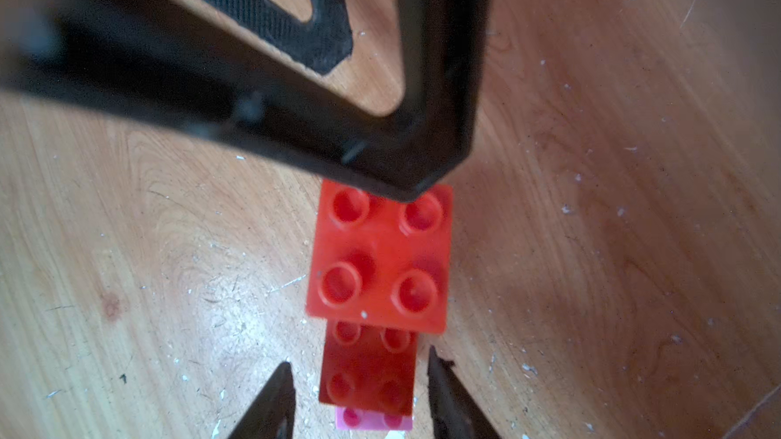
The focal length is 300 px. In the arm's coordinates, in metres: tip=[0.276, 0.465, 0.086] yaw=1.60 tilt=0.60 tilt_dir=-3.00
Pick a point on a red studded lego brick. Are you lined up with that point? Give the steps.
Red studded lego brick: pixel (380, 256)
Spot straight below the gripper: (363, 376)
Error right in the image ≈ 0.006 m
Error up in the image ≈ 0.036 m
Image right, in the arm's axes = (cos(yaw), sin(yaw)) = (cos(1.60), sin(1.60)) = (-0.029, 1.000)
Image up, in the arm's axes = (-sin(yaw), cos(yaw)) = (-1.000, -0.029)
Move = error right × image right + error up × image up = 0.006 × (-0.029, 1.000) + 0.036 × (-1.000, -0.029) = (-0.036, 0.005) m
Target = tip + move = (0.276, 0.465) + (-0.036, 0.005) = (0.240, 0.470) m
Distance to move = √((-0.036)² + 0.005²) = 0.036 m
Lined up (within 0.02 m)? 0.036 ≥ 0.02, so no
